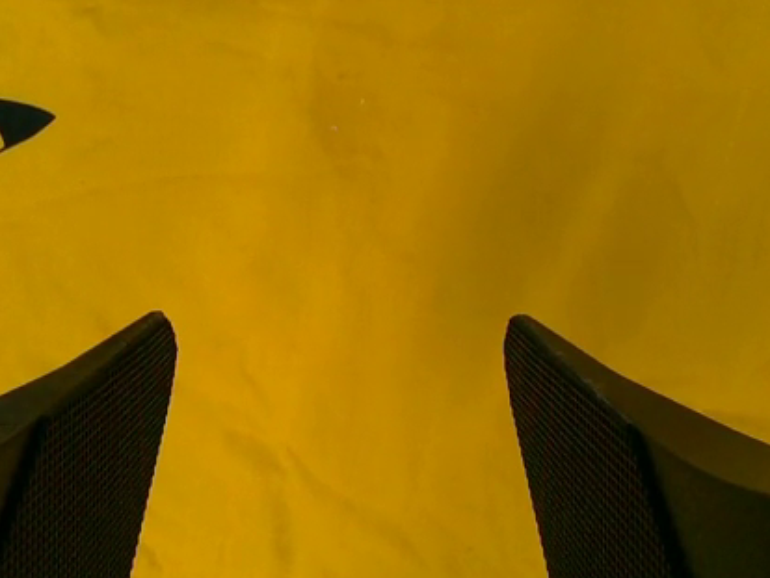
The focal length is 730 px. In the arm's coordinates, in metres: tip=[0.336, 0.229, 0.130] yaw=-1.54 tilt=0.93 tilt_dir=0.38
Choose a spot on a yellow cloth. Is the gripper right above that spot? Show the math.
Yellow cloth: at (413, 73)
Going straight down, the gripper lands at: (473, 291)
Offset right in the picture ≈ -0.021 m
Offset up in the picture ≈ 0.074 m
Picture right, in the arm's axes = (cos(yaw), sin(yaw)) = (cos(-1.54), sin(-1.54)) = (0.031, -1.000)
Picture up, in the arm's axes = (-sin(yaw), cos(yaw)) = (1.000, 0.031)
Move = offset right · picture right + offset up · picture up = -0.021 · (0.031, -1.000) + 0.074 · (1.000, 0.031) = (0.073, 0.023) m
Target = tip + move = (0.336, 0.229) + (0.073, 0.023) = (0.409, 0.252) m
Distance to move = √(0.073² + 0.023²) = 0.077 m
Lined up (within 0.02 m)? 0.077 ≥ 0.02, so no
